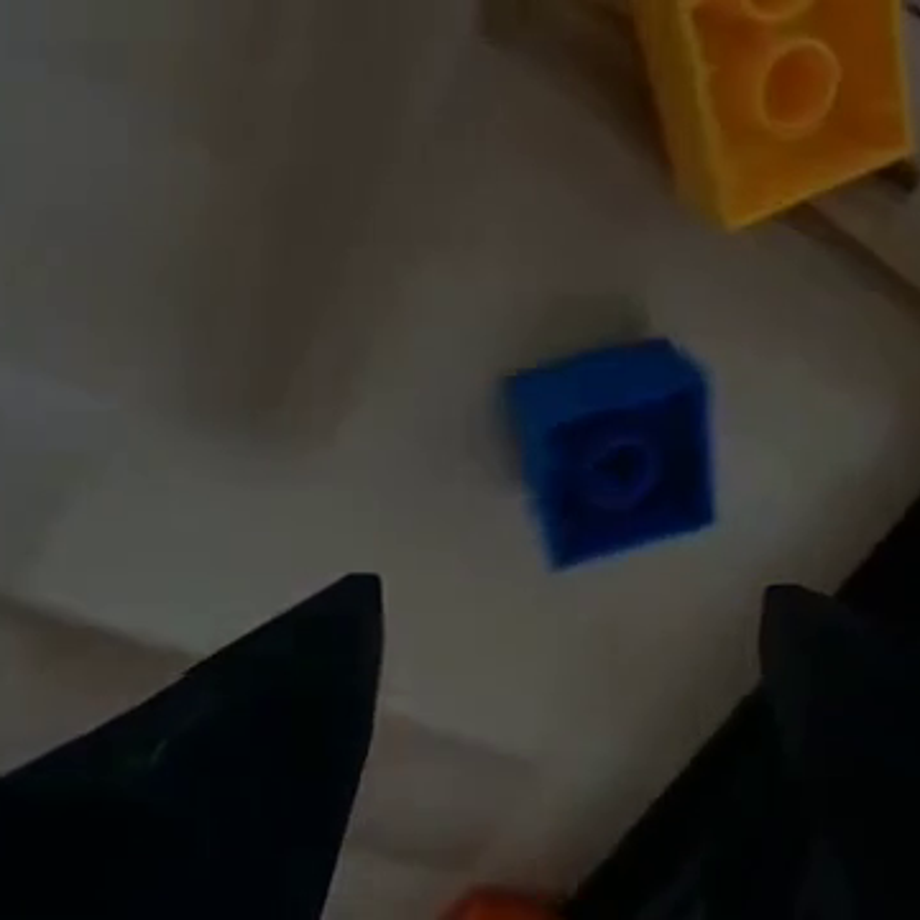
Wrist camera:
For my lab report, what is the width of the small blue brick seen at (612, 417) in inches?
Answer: 1.3 in.
